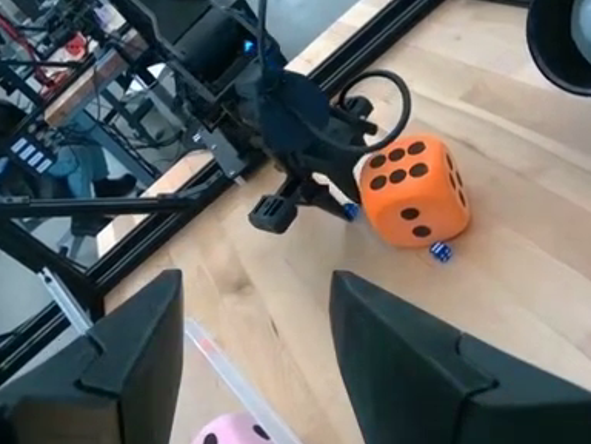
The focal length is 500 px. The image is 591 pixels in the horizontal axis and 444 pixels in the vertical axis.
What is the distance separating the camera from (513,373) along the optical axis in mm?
69

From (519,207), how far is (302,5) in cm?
310.4

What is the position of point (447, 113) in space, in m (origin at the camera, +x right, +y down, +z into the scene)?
(0.175, -0.129, 0.621)

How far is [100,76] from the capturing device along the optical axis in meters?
1.804

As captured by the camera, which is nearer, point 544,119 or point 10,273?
point 544,119

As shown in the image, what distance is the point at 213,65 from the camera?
0.455 m

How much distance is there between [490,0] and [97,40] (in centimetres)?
160.8

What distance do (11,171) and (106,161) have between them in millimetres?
456

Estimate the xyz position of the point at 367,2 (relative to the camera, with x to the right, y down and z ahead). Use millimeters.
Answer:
(120, -380, 882)

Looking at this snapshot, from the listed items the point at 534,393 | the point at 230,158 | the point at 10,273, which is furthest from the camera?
the point at 10,273

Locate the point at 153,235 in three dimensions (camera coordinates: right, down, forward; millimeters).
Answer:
(-232, 21, 787)

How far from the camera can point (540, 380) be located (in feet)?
0.223

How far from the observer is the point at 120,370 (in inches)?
2.41

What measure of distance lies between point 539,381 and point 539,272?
41.5 centimetres

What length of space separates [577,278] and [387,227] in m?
0.155

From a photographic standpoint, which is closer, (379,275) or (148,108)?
(379,275)

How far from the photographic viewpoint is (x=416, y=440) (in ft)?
0.248

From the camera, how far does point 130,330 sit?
0.240 ft

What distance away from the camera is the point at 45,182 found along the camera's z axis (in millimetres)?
1983

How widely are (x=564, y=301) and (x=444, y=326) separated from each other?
38.7cm

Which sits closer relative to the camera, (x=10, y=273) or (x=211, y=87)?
(x=211, y=87)

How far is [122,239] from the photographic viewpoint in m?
0.823

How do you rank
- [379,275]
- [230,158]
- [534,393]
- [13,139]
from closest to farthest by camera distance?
[534,393], [379,275], [230,158], [13,139]
